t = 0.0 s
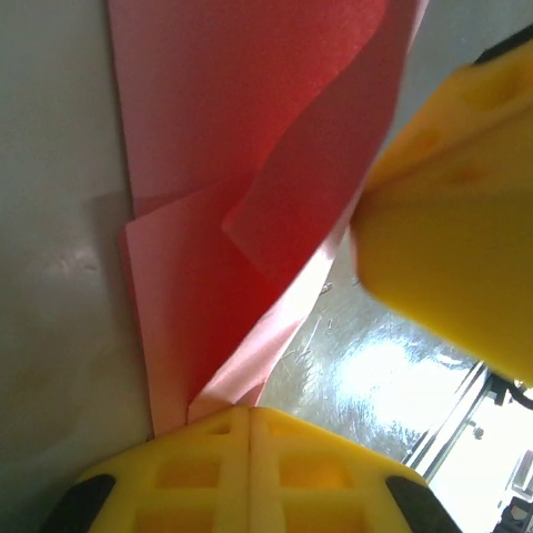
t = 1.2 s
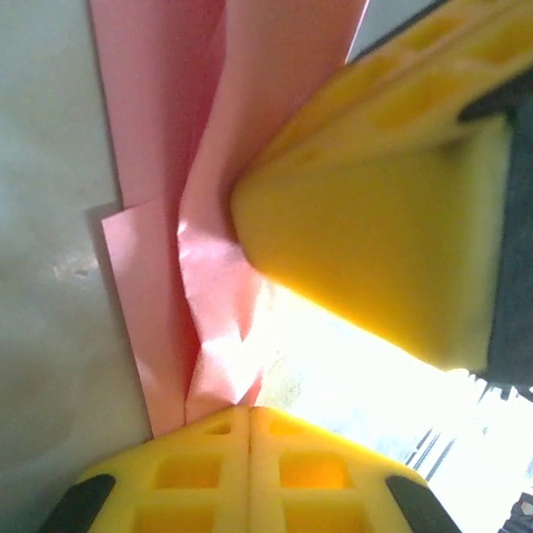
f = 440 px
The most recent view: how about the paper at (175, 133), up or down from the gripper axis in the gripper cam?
up
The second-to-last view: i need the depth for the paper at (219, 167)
6.6 cm
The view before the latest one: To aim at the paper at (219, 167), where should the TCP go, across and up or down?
left 0.5 cm, up 5.7 cm
